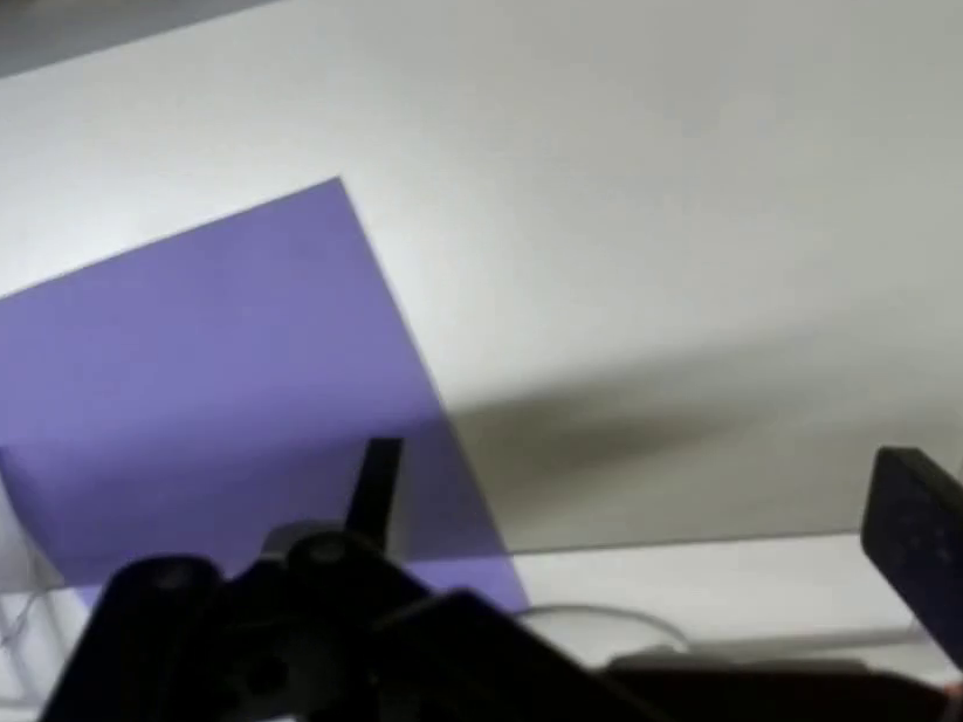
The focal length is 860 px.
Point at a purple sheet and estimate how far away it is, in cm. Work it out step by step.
Location: (194, 349)
Endpoints: (32, 539), (434, 388)
Apparent span = √((434 - 32)² + (539 - 388)²) = 429 px
Real span ≈ 25.7 cm
Depth = focal length · real span / apparent span = 860 · 25.7 / 429 = 51.5 cm
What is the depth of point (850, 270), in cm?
50.2
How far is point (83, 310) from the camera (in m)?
0.46
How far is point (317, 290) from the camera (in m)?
0.47
